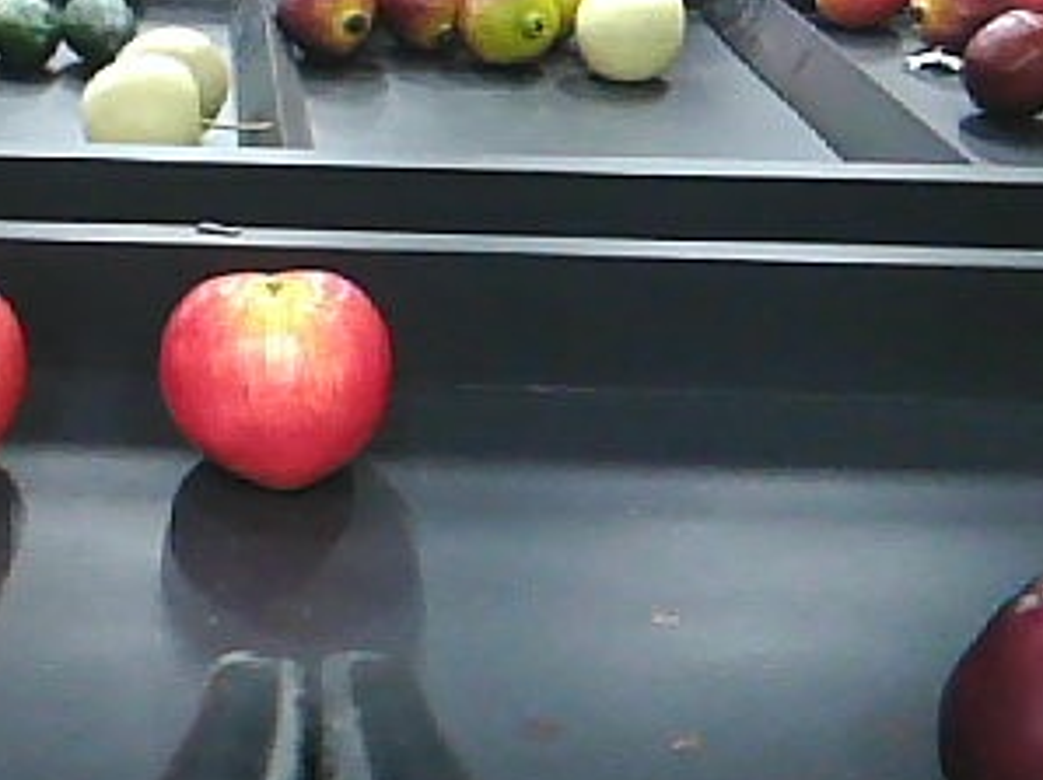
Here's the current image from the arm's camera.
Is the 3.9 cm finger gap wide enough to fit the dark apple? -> No
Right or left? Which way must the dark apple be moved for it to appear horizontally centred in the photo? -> Right
